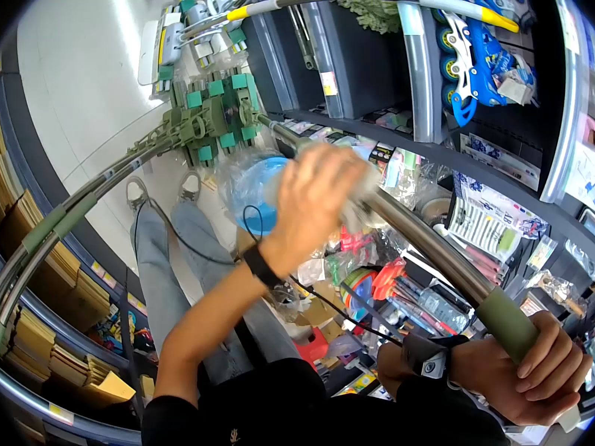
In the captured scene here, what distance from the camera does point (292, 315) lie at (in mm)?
1460

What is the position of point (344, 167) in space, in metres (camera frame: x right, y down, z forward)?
(0.050, -0.061, 0.238)

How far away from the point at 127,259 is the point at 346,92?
1.173 metres

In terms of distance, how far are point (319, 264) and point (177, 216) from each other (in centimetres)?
83.9

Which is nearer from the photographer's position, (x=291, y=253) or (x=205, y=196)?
(x=291, y=253)

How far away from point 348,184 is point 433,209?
768 millimetres

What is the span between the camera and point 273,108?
91.6 cm

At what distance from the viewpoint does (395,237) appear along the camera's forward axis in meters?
0.930

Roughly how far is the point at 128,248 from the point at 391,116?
4.087 feet

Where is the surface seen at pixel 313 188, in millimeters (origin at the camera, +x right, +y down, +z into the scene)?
(18, -37, 245)

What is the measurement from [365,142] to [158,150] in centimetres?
57.9

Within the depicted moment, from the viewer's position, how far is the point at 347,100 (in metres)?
0.590

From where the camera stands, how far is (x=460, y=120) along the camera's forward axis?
0.354 metres

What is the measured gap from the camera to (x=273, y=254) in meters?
0.289

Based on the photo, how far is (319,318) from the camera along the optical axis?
1.635 metres

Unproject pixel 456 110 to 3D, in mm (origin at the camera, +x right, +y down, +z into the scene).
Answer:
(328, -235, 345)

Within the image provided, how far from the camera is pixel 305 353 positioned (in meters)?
2.214

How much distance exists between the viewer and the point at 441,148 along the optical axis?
38.6 centimetres

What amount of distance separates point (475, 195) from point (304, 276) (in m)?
1.059
